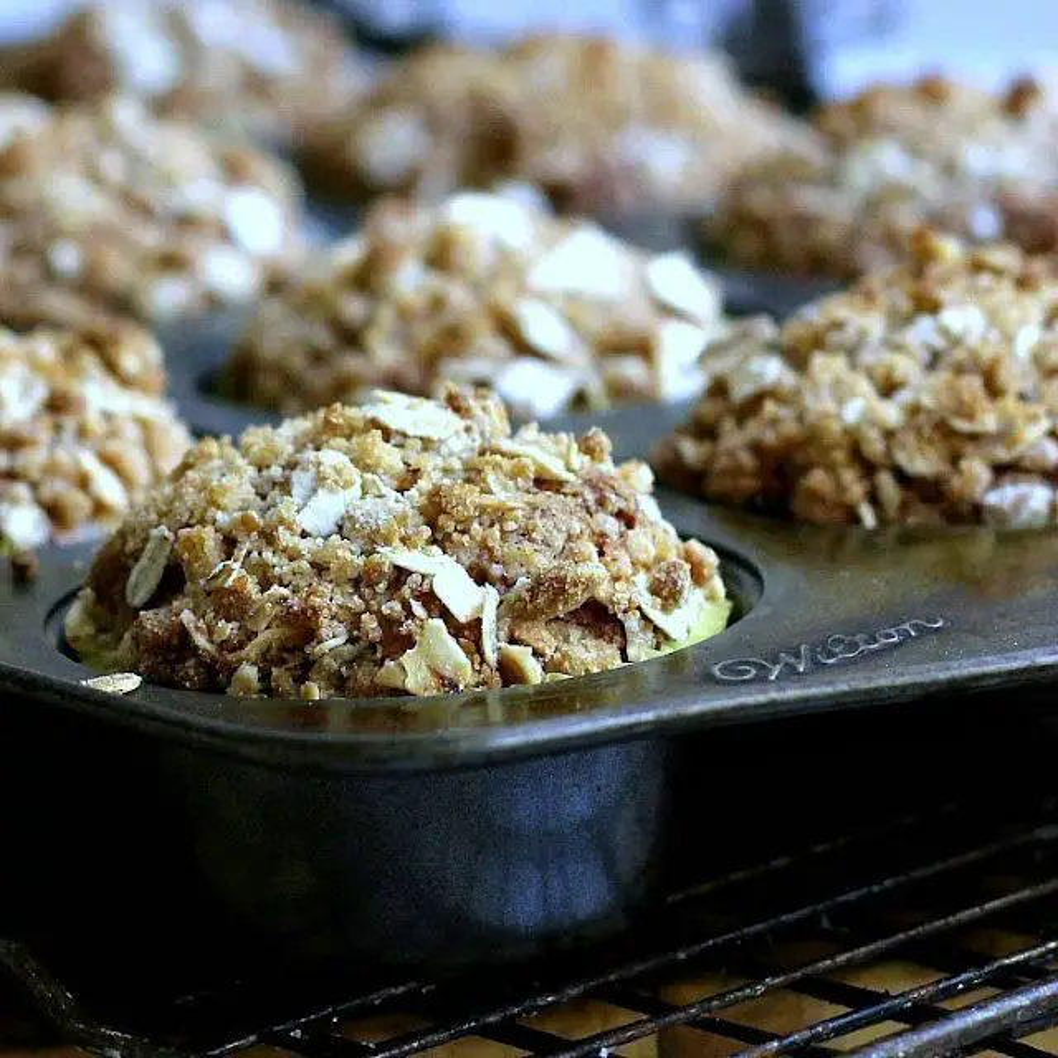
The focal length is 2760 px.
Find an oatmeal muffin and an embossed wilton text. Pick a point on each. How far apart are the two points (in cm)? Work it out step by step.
Oatmeal muffin: pixel (394, 561), depth ≈ 29.1 cm
Embossed wilton text: pixel (824, 652), depth ≈ 29.1 cm
Gap across the image ≈ 4.6 cm
Depth gap = 29.1 - 29.1 = 0.0 cm
Distance = √(gap across the image² + depth gap²) = √(4.6² + 0.0²) = 4.6 cm
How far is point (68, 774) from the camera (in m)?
0.308
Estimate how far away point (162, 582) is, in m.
0.308
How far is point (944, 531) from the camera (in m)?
0.336
